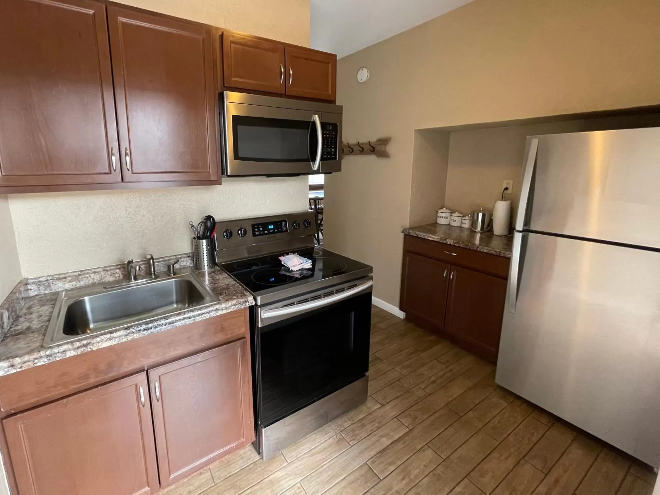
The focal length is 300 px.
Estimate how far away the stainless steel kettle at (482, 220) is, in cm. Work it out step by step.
Edge pixels: (481, 207), (481, 232)
Actual size ≈ 21.0 cm
Size in the image = 232 − 207 = 25 px
Depth = focal length × actual size / size in the image = 300 × 21.0 / 25 = 252.0 cm
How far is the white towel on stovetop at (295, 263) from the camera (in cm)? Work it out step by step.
Edge pixels: (281, 262), (311, 262)
Actual size ≈ 18.1 cm
Size in the image = 311 − 281 = 30 px
Depth = focal length × actual size / size in the image = 300 × 18.1 / 30 = 181.0 cm
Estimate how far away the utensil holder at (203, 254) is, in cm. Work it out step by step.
Edge pixels: (203, 239), (203, 271)
Actual size ≈ 19.0 cm
Size in the image = 271 − 239 = 32 px
Depth = focal length × actual size / size in the image = 300 × 19.0 / 32 = 178.1 cm
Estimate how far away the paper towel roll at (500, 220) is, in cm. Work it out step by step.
Edge pixels: (502, 199), (499, 235)
Actual size ≈ 29.2 cm
Size in the image = √((502 − 499)² + (235 − 199)²) = 36 px
Depth = focal length × actual size / size in the image = 300 × 29.2 / 36 = 243.3 cm
